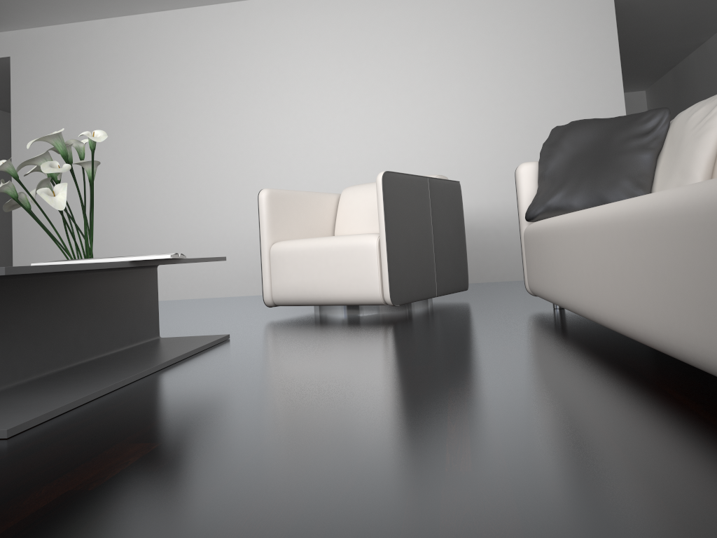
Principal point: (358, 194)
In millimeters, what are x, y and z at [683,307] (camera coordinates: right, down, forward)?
(553, 192, 1049)

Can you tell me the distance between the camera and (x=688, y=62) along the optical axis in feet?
22.9

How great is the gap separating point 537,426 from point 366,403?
36 centimetres

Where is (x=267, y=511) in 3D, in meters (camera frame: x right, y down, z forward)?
(-0.11, 0.38, 0.74)

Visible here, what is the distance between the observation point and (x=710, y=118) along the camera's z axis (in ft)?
7.18

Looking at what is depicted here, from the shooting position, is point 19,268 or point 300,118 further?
point 300,118

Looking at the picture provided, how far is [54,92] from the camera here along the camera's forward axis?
18.0 feet

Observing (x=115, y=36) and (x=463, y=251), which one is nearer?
(x=463, y=251)

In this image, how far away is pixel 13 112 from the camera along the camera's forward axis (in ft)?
18.1

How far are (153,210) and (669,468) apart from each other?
4953mm

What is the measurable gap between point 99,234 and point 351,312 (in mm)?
3194

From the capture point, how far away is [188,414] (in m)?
1.23

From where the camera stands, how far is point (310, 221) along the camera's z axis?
344 cm

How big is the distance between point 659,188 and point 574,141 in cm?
46

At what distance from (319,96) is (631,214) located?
4.01 meters

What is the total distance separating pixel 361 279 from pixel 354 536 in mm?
2149

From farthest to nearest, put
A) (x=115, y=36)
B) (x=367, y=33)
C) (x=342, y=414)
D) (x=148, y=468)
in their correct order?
(x=115, y=36), (x=367, y=33), (x=342, y=414), (x=148, y=468)

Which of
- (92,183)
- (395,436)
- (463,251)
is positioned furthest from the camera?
(463,251)

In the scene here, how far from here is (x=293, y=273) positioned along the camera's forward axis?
3.02 metres

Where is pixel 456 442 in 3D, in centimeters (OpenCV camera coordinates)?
(15, 38, 95)

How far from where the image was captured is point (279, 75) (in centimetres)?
517

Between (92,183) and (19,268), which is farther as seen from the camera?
(92,183)

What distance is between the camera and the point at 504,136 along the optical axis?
15.9 ft
